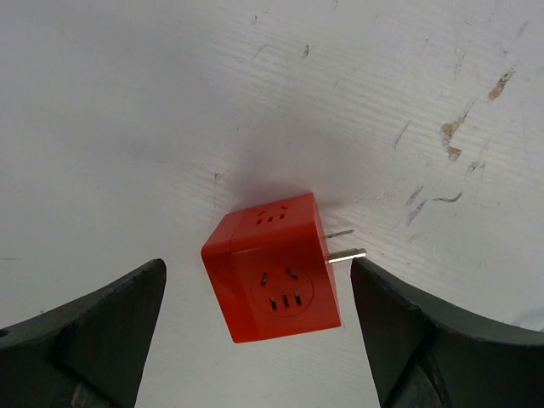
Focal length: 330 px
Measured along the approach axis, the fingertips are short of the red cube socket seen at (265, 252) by 8 mm.
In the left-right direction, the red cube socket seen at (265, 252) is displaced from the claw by 3 mm right.
